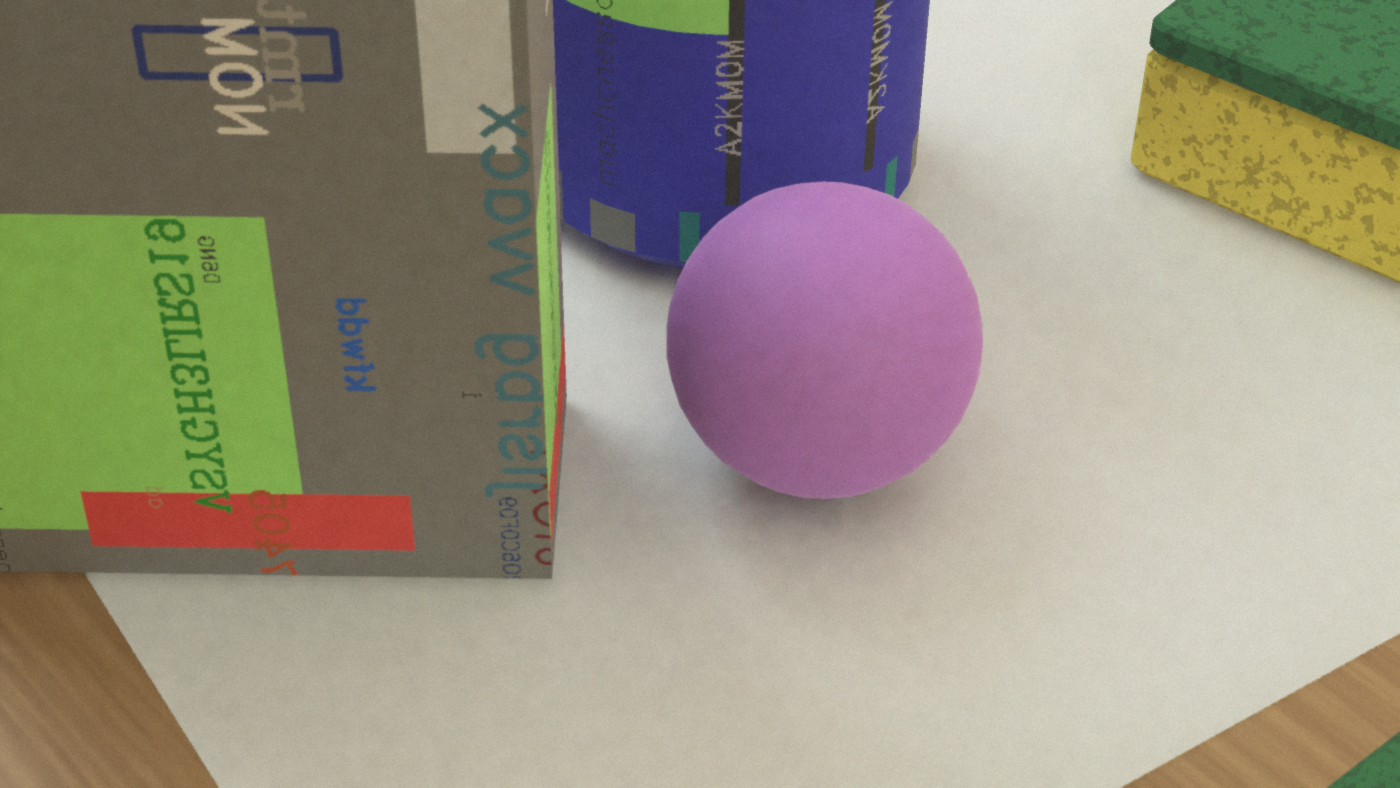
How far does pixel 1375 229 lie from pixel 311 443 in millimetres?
178

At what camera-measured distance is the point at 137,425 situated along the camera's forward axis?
30.8 cm

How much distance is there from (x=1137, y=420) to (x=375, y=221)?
0.426ft

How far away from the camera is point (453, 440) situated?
30.9 centimetres

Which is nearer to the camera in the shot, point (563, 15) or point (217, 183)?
point (217, 183)

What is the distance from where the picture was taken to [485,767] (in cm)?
30.1

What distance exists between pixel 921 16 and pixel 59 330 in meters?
0.147

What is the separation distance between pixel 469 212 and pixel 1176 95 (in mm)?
152

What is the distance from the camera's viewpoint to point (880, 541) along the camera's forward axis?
13.14 inches

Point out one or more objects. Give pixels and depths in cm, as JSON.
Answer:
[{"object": "ball", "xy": [824, 340], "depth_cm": 31.0}]

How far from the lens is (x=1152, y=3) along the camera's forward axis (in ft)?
1.466

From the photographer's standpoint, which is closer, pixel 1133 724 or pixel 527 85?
pixel 527 85

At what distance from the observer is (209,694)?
31.0 centimetres

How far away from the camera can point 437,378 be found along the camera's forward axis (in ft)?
0.991

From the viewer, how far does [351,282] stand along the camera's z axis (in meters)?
0.292

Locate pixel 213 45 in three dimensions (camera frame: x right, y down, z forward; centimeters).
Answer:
(-5.7, -4.1, 26.9)

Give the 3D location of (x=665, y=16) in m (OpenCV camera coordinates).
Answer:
(-0.005, -0.056, 0.344)
